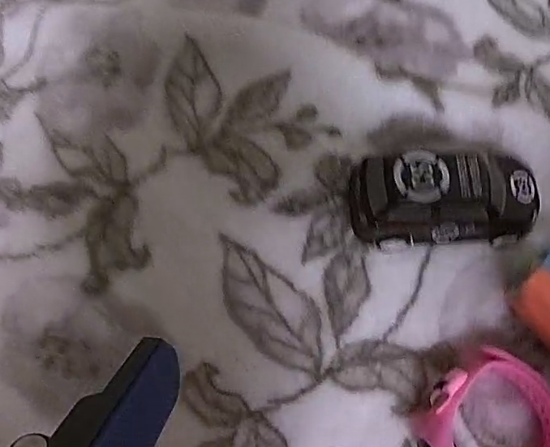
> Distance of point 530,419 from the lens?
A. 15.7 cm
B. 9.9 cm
A
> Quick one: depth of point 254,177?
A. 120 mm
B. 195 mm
B
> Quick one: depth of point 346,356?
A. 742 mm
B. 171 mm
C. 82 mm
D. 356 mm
B
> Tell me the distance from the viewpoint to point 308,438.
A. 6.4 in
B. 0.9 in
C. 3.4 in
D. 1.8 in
A
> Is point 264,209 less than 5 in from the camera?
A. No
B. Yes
A
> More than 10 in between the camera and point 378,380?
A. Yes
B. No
B
